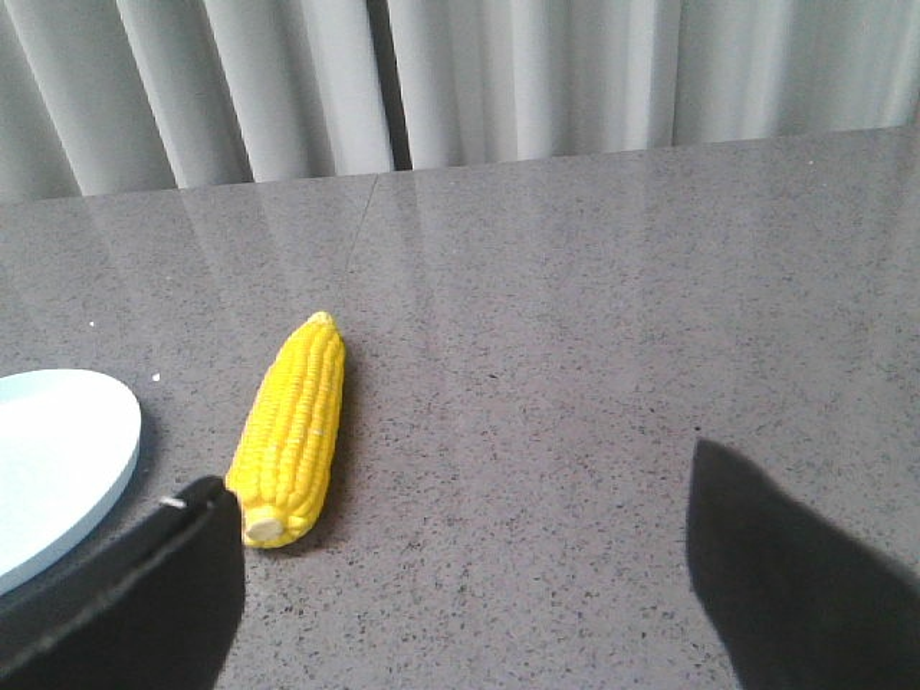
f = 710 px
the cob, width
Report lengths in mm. Approximately 48 mm.
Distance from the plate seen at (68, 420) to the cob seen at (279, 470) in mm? Approximately 195 mm.
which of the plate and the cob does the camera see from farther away The plate.
